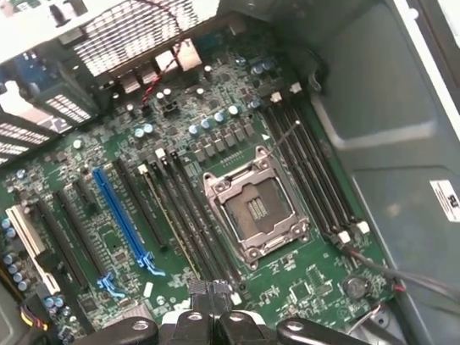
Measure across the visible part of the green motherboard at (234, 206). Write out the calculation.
Actual span ≈ 28.1 cm
Edges: (82, 308), (329, 144)
Span in pixels = sqrt((329 - 82)^2 + (308 - 144)^2) = 296 px
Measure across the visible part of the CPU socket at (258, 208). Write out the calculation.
Actual span ≈ 8.3 cm
Edges: (236, 169), (280, 246)
Span in pixels = sqrt((280 - 236)^2 + (246 - 169)^2) = 89 px
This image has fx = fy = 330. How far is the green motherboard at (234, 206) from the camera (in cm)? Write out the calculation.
Distance = focal length * actual span / span in pixels = 330 * 28.1 / 296 = 31.3 cm
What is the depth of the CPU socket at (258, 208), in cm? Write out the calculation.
Distance = focal length * actual span / span in pixels = 330 * 8.3 / 89 = 30.8 cm
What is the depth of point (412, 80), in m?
0.198
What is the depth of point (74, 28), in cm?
16.0
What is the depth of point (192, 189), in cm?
30.9
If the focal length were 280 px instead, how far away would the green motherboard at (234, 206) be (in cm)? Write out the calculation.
Distance = focal length * actual span / span in pixels = 280 * 28.1 / 296 = 26.6 cm
